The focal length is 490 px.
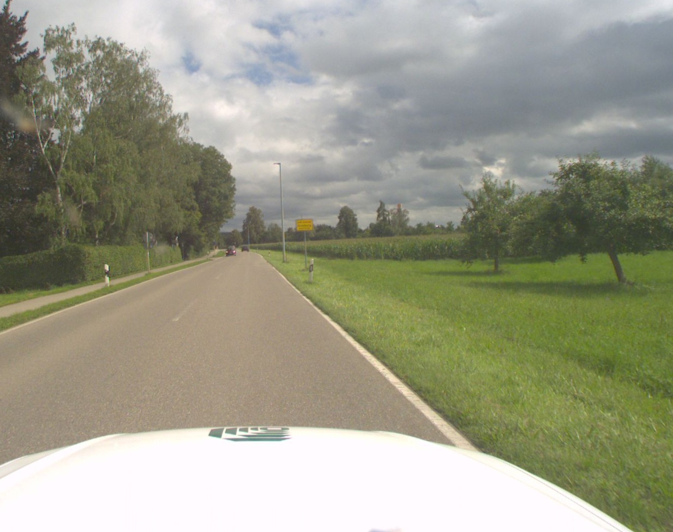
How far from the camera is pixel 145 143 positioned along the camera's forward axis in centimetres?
4715

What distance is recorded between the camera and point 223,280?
20.3 meters

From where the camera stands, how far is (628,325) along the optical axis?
9.47m

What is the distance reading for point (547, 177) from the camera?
21095 mm

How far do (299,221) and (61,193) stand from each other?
1700 cm

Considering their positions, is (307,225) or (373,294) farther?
(307,225)

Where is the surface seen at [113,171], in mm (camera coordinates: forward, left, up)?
(32884, 16137, 6717)

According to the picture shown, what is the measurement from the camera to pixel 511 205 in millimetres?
27945

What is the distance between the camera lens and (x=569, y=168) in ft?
69.1

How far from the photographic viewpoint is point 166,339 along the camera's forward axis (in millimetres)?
7548

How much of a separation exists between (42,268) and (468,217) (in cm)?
2571

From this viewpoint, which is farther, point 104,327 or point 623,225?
point 623,225

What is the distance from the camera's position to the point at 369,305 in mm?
12795

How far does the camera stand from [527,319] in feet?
34.7

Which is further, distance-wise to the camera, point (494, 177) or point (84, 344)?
point (494, 177)

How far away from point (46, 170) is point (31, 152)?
2.77 meters

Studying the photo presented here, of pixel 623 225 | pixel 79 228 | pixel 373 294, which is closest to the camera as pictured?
pixel 373 294

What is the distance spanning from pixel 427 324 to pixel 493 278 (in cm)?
1512

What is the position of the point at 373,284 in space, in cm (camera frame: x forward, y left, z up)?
(1836, -116, -65)

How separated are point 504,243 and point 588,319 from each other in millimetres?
18018

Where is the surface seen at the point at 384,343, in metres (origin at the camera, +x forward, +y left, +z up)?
(7.39, -0.61, -1.08)

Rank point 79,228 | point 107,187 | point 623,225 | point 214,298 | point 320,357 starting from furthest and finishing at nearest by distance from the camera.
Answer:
point 107,187 > point 79,228 > point 623,225 > point 214,298 > point 320,357

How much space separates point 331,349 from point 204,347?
1.86m
